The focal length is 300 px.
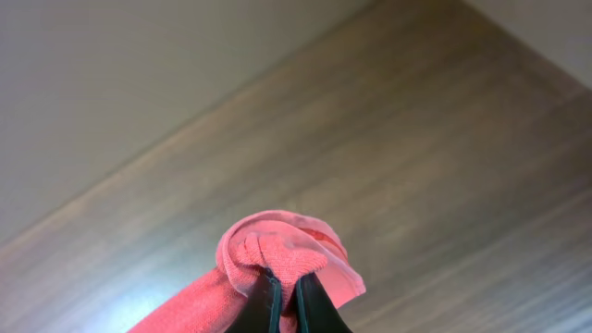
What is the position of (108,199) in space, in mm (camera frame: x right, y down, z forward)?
(-405, 74, 654)

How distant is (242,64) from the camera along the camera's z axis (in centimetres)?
60.4

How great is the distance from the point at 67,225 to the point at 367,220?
64.5 centimetres

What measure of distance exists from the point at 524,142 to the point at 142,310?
2.295 ft

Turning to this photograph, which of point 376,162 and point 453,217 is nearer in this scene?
point 453,217

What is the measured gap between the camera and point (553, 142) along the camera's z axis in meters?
0.450

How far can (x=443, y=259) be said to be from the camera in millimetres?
433

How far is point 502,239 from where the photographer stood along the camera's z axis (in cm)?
42.2

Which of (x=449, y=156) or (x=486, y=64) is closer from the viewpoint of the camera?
(x=449, y=156)

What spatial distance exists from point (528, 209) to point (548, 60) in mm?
266

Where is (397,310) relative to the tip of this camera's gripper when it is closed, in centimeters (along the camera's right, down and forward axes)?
(14.9, 17.2, 33.1)

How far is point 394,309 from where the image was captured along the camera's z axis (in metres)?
0.428

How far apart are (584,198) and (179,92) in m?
0.678

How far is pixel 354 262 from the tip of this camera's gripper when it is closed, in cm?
40.0

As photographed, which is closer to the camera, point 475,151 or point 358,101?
point 475,151

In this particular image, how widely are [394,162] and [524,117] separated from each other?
0.702 ft

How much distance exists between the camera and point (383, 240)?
0.466 meters

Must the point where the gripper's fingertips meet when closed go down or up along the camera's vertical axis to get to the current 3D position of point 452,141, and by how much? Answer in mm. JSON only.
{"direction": "up", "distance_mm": 74}

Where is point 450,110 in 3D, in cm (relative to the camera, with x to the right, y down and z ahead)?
(27.0, -9.5, 51.4)

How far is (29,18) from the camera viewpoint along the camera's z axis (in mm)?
379

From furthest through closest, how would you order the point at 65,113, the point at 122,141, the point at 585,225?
the point at 122,141, the point at 65,113, the point at 585,225

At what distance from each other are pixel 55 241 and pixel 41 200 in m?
0.096

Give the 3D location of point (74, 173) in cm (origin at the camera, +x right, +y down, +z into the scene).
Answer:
(-46.2, 1.7, 62.8)

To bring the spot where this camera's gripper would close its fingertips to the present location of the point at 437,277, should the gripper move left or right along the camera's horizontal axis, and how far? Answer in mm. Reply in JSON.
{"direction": "right", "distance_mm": 206}

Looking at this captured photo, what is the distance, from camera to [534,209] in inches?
16.73

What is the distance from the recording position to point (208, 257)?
0.537m

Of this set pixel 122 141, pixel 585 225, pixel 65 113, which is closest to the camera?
pixel 585 225
